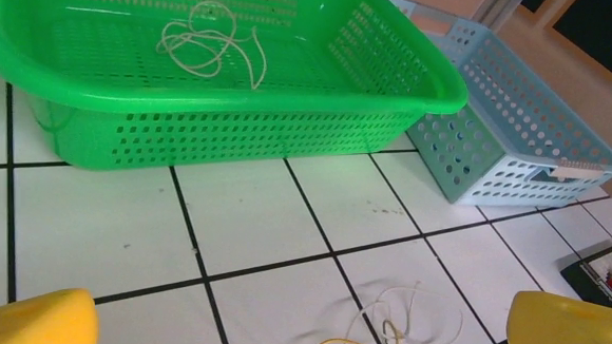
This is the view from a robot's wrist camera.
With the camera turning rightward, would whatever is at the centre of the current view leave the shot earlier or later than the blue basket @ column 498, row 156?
earlier
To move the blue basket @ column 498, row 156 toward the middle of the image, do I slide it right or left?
left
